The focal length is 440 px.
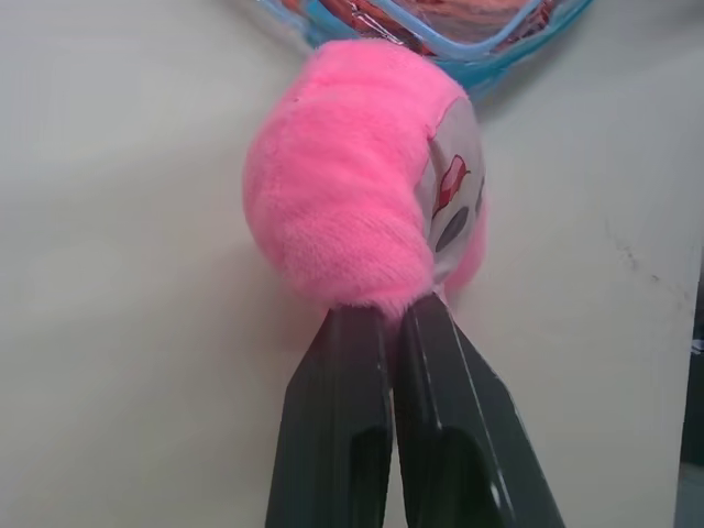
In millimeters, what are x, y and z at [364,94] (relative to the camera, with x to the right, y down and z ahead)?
(3, -38, 96)

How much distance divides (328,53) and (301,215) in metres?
0.05

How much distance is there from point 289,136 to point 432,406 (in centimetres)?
6.1

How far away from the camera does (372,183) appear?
84 millimetres

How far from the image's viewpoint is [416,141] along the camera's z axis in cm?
9.3

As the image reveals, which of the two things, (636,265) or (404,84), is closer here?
(404,84)

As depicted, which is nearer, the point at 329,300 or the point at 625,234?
the point at 329,300

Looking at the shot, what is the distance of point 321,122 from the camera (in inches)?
3.56

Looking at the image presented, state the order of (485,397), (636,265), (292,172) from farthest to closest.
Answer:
(636,265), (292,172), (485,397)

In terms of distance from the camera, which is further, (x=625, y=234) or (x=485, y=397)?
(x=625, y=234)

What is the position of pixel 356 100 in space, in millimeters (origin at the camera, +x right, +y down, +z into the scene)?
(1, -36, 94)

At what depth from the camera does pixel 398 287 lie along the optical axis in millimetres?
77

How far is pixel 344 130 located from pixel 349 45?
3.0 centimetres

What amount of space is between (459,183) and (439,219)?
11 millimetres

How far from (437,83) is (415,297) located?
0.06m

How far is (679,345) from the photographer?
17.5 cm

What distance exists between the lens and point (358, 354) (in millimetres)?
66

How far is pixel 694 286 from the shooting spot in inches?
7.37

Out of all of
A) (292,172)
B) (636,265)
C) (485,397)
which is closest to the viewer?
(485,397)

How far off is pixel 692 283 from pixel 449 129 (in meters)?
0.16

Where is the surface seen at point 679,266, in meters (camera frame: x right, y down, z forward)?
(0.145, 0.000, 0.190)

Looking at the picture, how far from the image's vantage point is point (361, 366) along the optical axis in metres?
0.07

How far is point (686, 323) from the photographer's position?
0.18 meters
